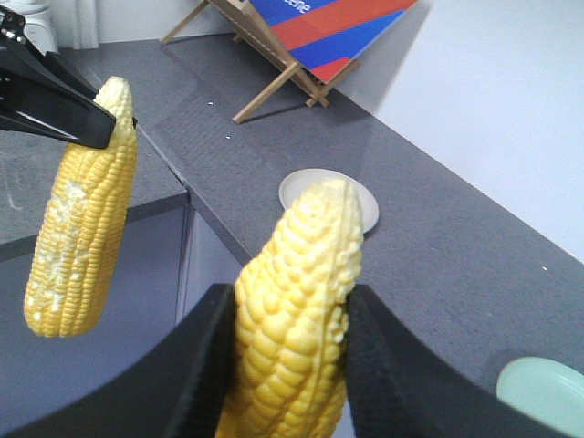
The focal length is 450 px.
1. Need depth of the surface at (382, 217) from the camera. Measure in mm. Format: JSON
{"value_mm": 900}
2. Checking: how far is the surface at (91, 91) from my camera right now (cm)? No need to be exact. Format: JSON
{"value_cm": 31}
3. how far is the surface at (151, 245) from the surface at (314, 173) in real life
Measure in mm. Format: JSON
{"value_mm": 366}
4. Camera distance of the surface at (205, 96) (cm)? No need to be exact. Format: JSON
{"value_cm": 113}
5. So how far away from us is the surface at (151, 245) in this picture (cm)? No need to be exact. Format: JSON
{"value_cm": 92}
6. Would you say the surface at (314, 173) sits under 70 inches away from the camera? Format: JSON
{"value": true}
